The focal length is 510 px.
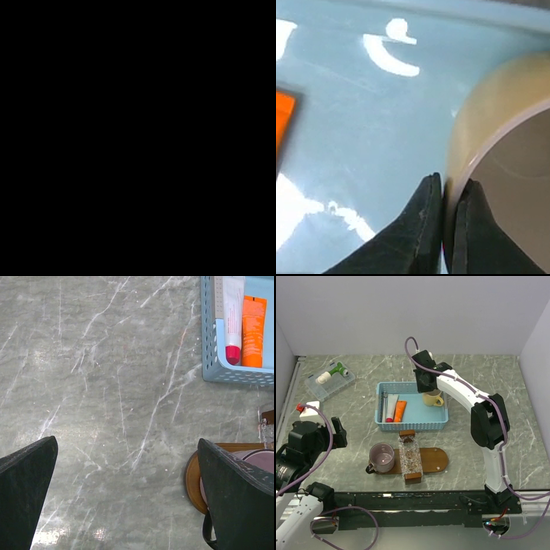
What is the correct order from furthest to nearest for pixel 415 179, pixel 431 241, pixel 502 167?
pixel 415 179
pixel 502 167
pixel 431 241

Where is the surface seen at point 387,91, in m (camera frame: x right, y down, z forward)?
(-0.011, -0.020, 0.232)

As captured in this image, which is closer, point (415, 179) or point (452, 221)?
point (452, 221)

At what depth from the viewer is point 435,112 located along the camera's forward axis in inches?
9.13

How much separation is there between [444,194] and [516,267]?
5.0 centimetres

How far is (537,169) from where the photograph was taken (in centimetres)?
20.8

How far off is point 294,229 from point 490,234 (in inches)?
6.88

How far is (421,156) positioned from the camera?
238 millimetres

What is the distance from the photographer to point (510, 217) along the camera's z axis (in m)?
0.193

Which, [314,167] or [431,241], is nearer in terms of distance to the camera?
[431,241]

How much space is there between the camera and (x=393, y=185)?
0.244 metres

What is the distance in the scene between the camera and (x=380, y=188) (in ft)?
0.804

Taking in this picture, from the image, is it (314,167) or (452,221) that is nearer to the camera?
(452,221)

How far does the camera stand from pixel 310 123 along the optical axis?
0.786 feet

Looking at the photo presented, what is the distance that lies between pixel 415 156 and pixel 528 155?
2.15 inches

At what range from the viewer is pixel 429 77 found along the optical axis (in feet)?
0.747

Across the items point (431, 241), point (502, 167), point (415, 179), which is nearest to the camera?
point (431, 241)

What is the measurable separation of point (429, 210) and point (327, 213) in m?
0.146

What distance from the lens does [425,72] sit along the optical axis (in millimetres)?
228

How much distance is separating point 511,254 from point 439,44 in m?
0.148

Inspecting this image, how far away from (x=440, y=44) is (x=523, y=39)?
0.036 m

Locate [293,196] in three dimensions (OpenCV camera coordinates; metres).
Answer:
(-0.055, 0.028, 0.250)

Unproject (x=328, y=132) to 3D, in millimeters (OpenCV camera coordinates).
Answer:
(-38, -2, 240)
